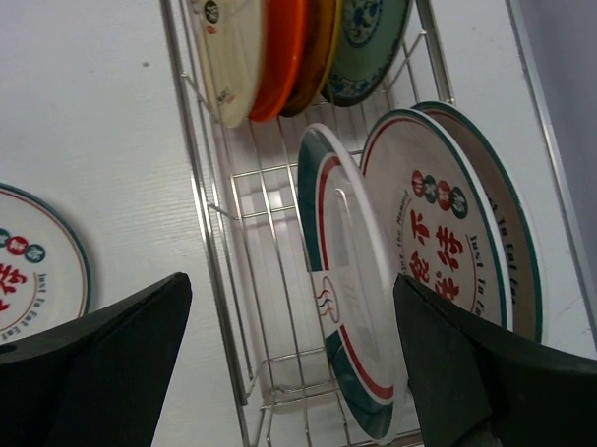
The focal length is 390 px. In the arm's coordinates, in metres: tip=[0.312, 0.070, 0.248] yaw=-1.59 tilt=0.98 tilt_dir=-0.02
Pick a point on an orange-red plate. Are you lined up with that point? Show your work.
Orange-red plate: pixel (286, 15)
Spot straight below the gripper: (300, 281)
Offset right in the image ≈ -0.009 m
Offset up in the image ≈ 0.167 m
Image right, in the arm's axes = (cos(yaw), sin(yaw)) = (cos(-1.59), sin(-1.59)) = (-0.019, -1.000)
Image up, in the arm's axes = (-sin(yaw), cos(yaw)) = (1.000, -0.019)
Move = offset right × image right + offset up × image up = -0.009 × (-0.019, -1.000) + 0.167 × (1.000, -0.019) = (0.167, 0.006) m
Goal = tip + move = (0.312, 0.070) + (0.167, 0.006) = (0.479, 0.076) m
Length of the move = √(0.167² + 0.006²) = 0.167 m
Lined up (within 0.02 m)? 0.167 ≥ 0.02, so no
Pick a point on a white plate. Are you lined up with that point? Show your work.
White plate: pixel (424, 189)
Spot straight below the gripper: (300, 281)
Offset right in the image ≈ 0.080 m
Offset up in the image ≈ 0.060 m
Image right, in the arm's axes = (cos(yaw), sin(yaw)) = (cos(-1.59), sin(-1.59)) = (-0.019, -1.000)
Image up, in the arm's axes = (-sin(yaw), cos(yaw)) = (1.000, -0.019)
Move = offset right × image right + offset up × image up = 0.080 × (-0.019, -1.000) + 0.060 × (1.000, -0.019) = (0.058, -0.081) m
Goal = tip + move = (0.312, 0.070) + (0.058, -0.081) = (0.370, -0.011) m
Length of the move = √(0.058² + (-0.081)²) = 0.100 m
Lined up (within 0.02 m)? 0.100 ≥ 0.02, so no
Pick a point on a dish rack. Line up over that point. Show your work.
Dish rack: pixel (263, 149)
Spot straight below the gripper: (300, 281)
Offset right in the image ≈ -0.038 m
Offset up in the image ≈ 0.128 m
Image right, in the arm's axes = (cos(yaw), sin(yaw)) = (cos(-1.59), sin(-1.59)) = (-0.019, -1.000)
Image up, in the arm's axes = (-sin(yaw), cos(yaw)) = (1.000, -0.019)
Move = offset right × image right + offset up × image up = -0.038 × (-0.019, -1.000) + 0.128 × (1.000, -0.019) = (0.129, 0.036) m
Goal = tip + move = (0.312, 0.070) + (0.129, 0.036) = (0.441, 0.106) m
Length of the move = √(0.129² + 0.036²) = 0.134 m
Lined up before the move (within 0.02 m)? 0.134 ≥ 0.02, so no
